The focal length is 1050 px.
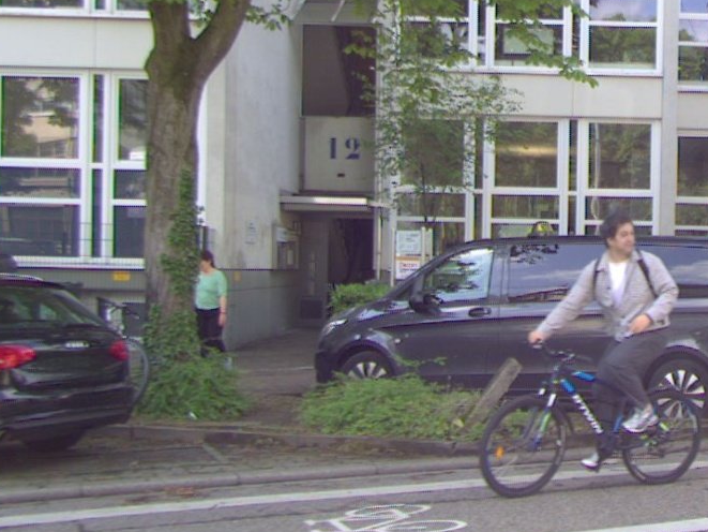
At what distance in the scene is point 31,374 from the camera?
313 inches

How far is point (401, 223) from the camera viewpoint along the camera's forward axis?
20.7 meters

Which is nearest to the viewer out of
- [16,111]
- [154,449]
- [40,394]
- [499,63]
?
[40,394]

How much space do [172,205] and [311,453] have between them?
3349 millimetres

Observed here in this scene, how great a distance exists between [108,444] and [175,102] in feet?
11.1

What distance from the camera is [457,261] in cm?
1210

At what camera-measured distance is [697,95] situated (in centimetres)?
2105

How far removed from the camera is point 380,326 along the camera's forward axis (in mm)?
11365

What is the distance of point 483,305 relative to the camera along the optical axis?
10.8m

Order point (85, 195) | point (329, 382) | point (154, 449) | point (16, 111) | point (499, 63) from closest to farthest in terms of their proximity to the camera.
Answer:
point (154, 449) < point (329, 382) < point (85, 195) < point (499, 63) < point (16, 111)

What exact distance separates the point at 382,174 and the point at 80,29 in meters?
5.85

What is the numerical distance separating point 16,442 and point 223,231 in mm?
8388

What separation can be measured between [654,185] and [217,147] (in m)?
8.12

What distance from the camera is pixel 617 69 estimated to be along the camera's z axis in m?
19.8

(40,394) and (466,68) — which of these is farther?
(466,68)

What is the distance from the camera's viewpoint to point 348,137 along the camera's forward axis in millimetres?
21481

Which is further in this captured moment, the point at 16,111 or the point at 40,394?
the point at 16,111

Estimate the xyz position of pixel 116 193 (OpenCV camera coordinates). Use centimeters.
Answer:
(-354, -107, 1758)

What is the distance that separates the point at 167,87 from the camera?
10805mm

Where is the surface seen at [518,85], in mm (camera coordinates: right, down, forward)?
(3171, -3343, 20113)

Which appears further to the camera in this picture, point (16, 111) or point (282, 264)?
point (16, 111)

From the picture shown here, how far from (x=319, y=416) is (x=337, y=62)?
649 inches

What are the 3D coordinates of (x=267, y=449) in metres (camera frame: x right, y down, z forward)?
(-0.63, 1.39, 8.63)
